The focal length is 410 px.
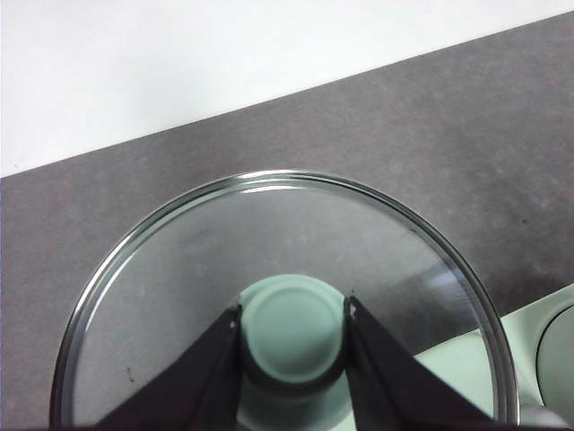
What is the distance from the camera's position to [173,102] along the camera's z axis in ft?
1.64

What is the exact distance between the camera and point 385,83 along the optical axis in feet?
1.91

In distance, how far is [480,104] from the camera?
0.57 meters

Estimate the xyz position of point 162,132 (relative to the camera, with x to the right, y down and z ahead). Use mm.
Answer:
(-169, -108, 528)

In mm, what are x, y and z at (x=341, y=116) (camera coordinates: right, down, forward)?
(64, -134, 549)

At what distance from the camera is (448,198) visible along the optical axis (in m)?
0.49

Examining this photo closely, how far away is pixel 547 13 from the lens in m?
0.66

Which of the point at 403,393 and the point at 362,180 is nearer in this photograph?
the point at 403,393

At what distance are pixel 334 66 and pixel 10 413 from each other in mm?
532

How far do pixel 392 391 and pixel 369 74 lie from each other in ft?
1.89

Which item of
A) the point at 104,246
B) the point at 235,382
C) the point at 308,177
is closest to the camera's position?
the point at 235,382

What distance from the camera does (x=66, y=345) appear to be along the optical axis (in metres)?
0.14

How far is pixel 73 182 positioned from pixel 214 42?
23.3 cm

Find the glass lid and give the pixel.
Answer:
(270, 261)

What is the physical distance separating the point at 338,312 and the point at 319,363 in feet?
0.05

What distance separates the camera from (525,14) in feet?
2.10

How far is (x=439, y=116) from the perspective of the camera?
554 mm

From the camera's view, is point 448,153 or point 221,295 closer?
point 221,295
